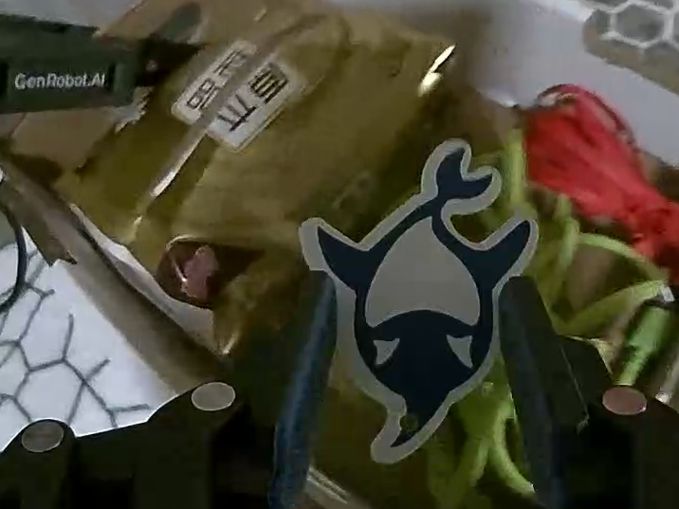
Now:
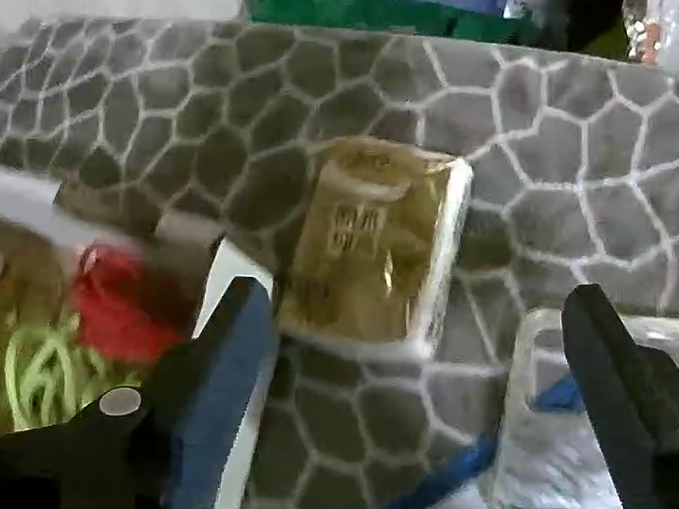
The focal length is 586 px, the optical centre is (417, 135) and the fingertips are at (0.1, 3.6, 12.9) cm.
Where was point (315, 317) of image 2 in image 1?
out of view
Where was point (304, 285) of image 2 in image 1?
out of view
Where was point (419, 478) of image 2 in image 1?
out of view
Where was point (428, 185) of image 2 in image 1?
out of view
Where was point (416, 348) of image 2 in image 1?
out of view
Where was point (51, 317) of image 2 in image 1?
[494, 142]
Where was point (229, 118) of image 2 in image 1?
[673, 38]
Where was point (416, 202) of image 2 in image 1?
out of view
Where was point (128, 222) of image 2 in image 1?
[669, 73]
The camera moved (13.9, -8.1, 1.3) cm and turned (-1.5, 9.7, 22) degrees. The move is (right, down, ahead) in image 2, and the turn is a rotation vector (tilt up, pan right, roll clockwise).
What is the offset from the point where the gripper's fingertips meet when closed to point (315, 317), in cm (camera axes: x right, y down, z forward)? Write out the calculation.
Same point in image 1: out of view, so can't triangulate
Estimated depth ≈ 19.2 cm
Right of the camera ≈ -3.5 cm
Down from the camera ≈ 6.2 cm
Offset = (right, down, depth) − fingertips = (-3.5, 6.2, 19.2) − (0.1, 3.6, 12.9) = (-3.6, 2.6, 6.3) cm
Between the fingers? no
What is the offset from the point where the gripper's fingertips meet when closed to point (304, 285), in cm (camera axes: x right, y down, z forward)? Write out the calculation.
Same point in image 1: out of view, so can't triangulate
Estimated depth ≈ 19.7 cm
Right of the camera ≈ -3.9 cm
Down from the camera ≈ 5.2 cm
Offset = (right, down, depth) − fingertips = (-3.9, 5.2, 19.7) − (0.1, 3.6, 12.9) = (-4.0, 1.6, 6.8) cm
Between the fingers? no
